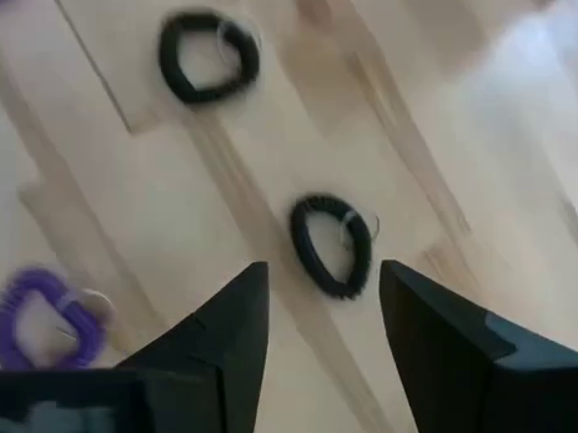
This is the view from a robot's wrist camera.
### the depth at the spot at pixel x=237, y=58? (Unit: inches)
Estimated at 8.5 inches.

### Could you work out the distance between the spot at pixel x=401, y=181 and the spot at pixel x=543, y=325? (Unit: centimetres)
Estimated: 12.6 centimetres.

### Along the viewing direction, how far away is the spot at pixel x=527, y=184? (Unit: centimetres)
Depth: 25.0 centimetres.

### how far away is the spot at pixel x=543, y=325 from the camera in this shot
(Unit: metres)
The spot at pixel x=543, y=325 sits about 0.244 metres away.

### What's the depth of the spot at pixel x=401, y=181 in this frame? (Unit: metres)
Maybe 0.231 metres.

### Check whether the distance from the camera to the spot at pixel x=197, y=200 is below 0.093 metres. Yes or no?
No.

